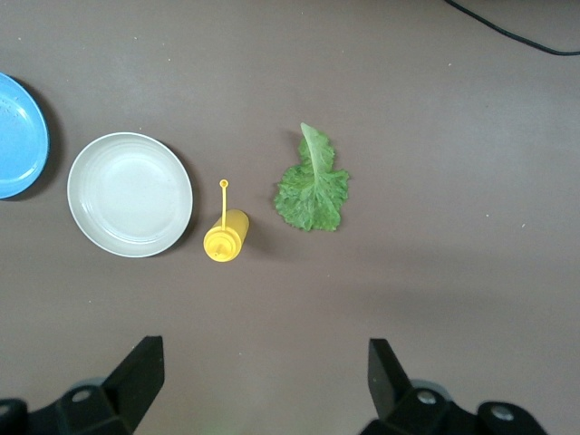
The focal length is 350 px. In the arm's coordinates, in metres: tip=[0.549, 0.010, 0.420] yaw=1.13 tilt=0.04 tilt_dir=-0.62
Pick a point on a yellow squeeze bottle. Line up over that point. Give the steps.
Yellow squeeze bottle: pixel (224, 239)
Going straight down, the gripper lands at: (284, 216)
Error right in the image ~ -0.072 m
Error up in the image ~ -0.006 m
Image right, in the arm's axes = (cos(yaw), sin(yaw)) = (cos(1.13), sin(1.13)) = (0.427, 0.904)
Image up, in the arm's axes = (-sin(yaw), cos(yaw)) = (-0.904, 0.427)
Move = error right * image right + error up * image up = -0.072 * (0.427, 0.904) + (-0.006) * (-0.904, 0.427) = (-0.025, -0.068) m
Target = tip + move = (0.549, 0.010) + (-0.025, -0.068) = (0.524, -0.058) m
Distance to move = sqrt((-0.025)**2 + (-0.068)**2) = 0.072 m
Lined up before the move (within 0.02 m)? 0.072 >= 0.02, so no
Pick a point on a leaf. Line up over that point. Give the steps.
Leaf: pixel (313, 190)
Going straight down, the gripper lands at: (284, 216)
Error right in the image ~ 0.045 m
Error up in the image ~ 0.042 m
Image right, in the arm's axes = (cos(yaw), sin(yaw)) = (cos(1.13), sin(1.13)) = (0.427, 0.904)
Image up, in the arm's axes = (-sin(yaw), cos(yaw)) = (-0.904, 0.427)
Move = error right * image right + error up * image up = 0.045 * (0.427, 0.904) + 0.042 * (-0.904, 0.427) = (-0.019, 0.059) m
Target = tip + move = (0.549, 0.010) + (-0.019, 0.059) = (0.530, 0.069) m
Distance to move = sqrt((-0.019)**2 + 0.059**2) = 0.062 m
Lined up before the move (within 0.02 m)? 0.062 >= 0.02, so no
